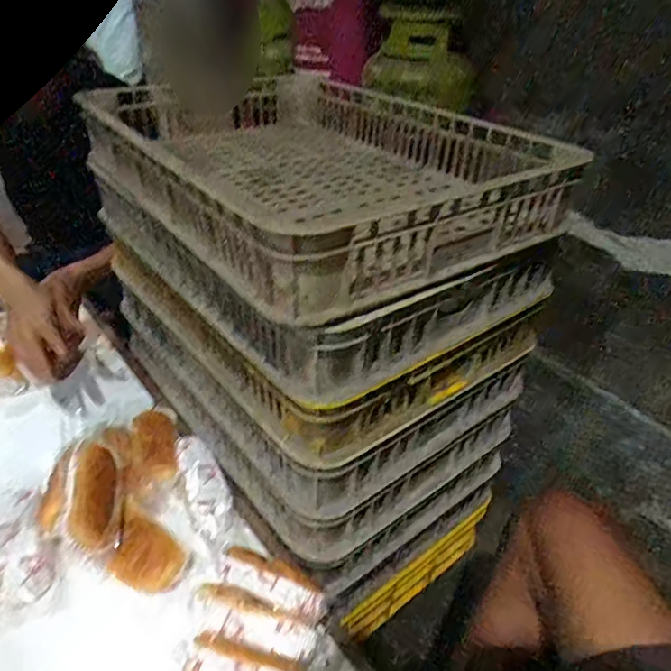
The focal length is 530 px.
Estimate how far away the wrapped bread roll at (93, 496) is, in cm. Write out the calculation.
Opposite edges: (98, 442), (85, 549)
Real size ≈ 13.7 cm
Apparent size = √((98 − 85)² + (549 − 442)²) = 108 px
Depth = focal length × real size / apparent size = 530 × 13.7 / 108 = 67.2 cm
